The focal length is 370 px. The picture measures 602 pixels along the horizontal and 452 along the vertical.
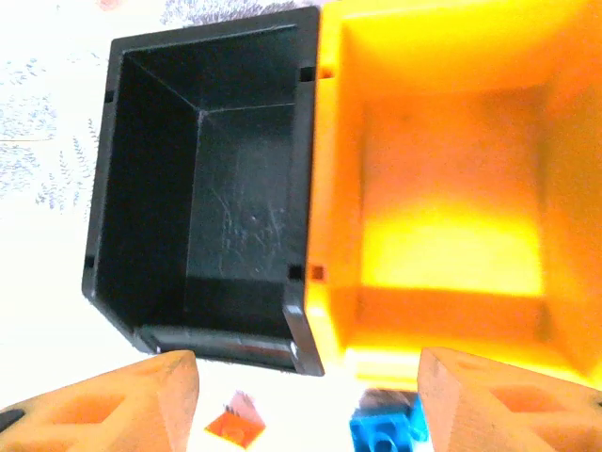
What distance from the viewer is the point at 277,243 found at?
0.788 feet

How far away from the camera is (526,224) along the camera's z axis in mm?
200

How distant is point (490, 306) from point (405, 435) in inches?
3.21

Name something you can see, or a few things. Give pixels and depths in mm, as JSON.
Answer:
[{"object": "blue lego", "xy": [384, 435], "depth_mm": 190}, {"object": "red-orange lego", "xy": [235, 426], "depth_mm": 228}]

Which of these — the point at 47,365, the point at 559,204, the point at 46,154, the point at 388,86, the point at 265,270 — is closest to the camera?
the point at 559,204

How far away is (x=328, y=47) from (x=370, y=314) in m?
0.144

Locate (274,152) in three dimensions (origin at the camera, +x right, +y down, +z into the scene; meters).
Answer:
(-0.020, -0.050, 0.249)

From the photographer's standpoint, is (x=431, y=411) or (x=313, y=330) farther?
(x=313, y=330)

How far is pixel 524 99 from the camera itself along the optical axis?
20.7 cm

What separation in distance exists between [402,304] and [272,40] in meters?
0.159

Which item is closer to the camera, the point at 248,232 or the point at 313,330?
the point at 313,330

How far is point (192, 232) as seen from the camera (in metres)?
0.259

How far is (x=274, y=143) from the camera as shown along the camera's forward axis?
25.0 cm

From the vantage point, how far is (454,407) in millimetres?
73

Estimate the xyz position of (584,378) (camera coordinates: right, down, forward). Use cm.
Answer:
(11.3, 6.1, 14.7)

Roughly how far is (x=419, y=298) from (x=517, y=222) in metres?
0.069

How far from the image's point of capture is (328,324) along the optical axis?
0.154 metres

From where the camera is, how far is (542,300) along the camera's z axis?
7.56 inches
